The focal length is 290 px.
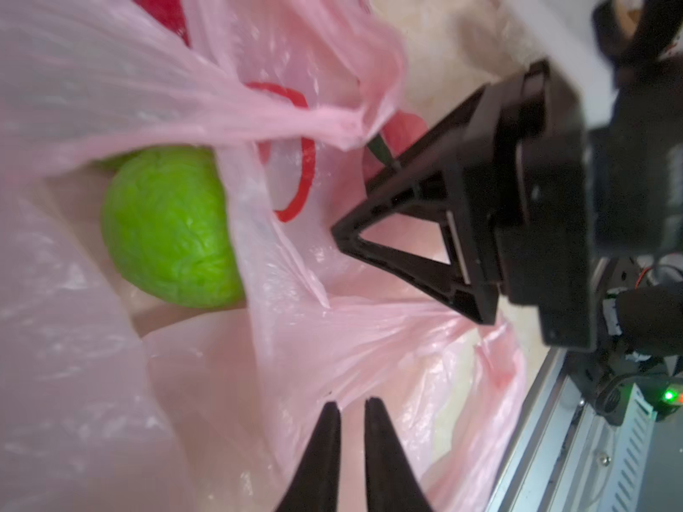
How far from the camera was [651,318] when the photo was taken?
9.95 inches

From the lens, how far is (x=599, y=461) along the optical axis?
24.3cm

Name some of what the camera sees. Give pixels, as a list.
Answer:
- green apple (166, 226)

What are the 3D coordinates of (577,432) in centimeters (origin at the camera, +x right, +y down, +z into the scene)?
(20.7, 14.4, 24.6)

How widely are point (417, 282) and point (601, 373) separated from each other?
26.2 cm

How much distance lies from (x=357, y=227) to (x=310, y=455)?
0.09m

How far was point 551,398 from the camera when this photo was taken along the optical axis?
24.7 centimetres

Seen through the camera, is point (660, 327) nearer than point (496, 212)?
No

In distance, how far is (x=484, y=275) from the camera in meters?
0.10

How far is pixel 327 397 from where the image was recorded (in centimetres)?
17.0

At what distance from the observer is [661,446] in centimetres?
27.7

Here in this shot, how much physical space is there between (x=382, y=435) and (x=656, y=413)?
39.5cm

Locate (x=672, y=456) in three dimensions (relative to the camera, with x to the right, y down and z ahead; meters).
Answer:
(0.333, 0.189, 0.279)

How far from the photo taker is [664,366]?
270mm

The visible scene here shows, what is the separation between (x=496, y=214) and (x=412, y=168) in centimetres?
3.5

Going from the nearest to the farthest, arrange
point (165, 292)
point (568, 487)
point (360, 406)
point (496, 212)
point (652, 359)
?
point (496, 212) → point (165, 292) → point (360, 406) → point (568, 487) → point (652, 359)

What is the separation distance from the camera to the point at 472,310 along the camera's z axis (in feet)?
0.39

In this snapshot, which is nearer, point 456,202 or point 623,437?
point 456,202
